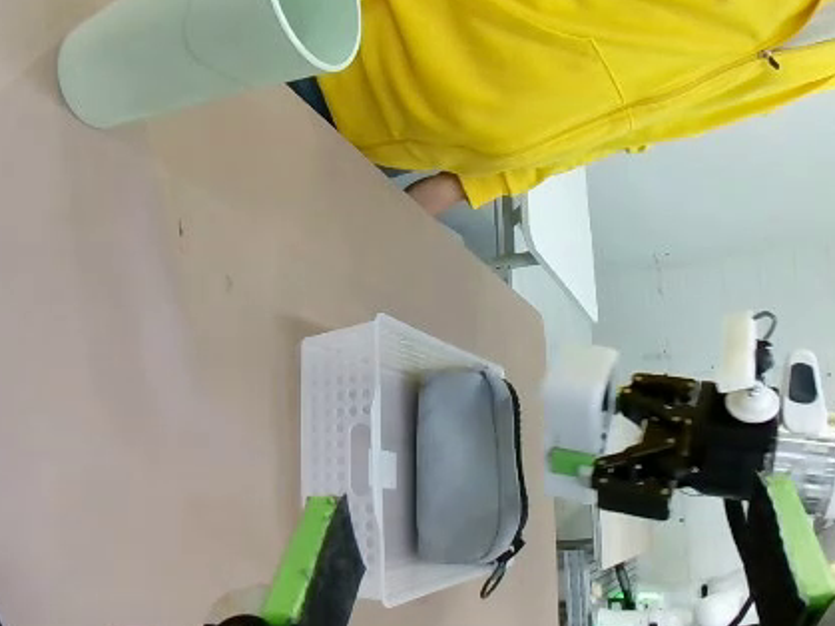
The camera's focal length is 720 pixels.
the grey pencil pouch max extent: 7.3 inches.
farther item, the grey pencil pouch vs the cup at (260, 8): The grey pencil pouch.
